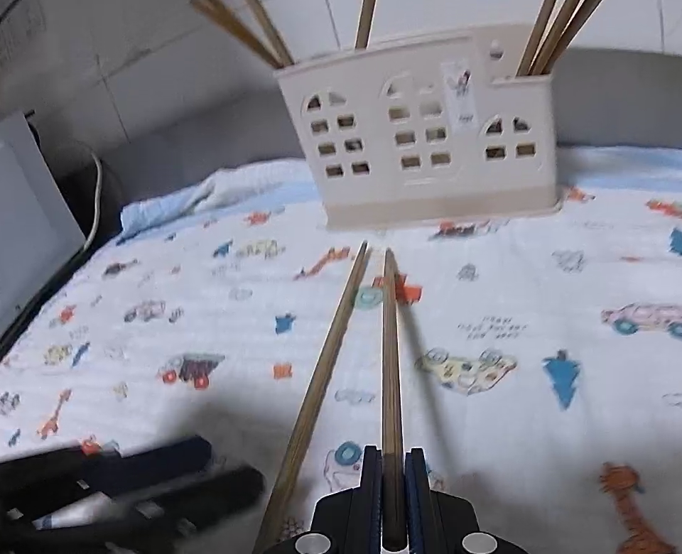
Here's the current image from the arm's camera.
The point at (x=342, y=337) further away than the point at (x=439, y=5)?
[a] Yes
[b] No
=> b
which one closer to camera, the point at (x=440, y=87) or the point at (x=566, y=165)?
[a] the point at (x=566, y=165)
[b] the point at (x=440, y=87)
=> b
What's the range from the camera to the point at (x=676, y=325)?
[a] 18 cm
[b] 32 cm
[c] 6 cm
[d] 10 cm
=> a
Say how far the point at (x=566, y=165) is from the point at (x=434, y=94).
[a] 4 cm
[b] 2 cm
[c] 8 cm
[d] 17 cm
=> d
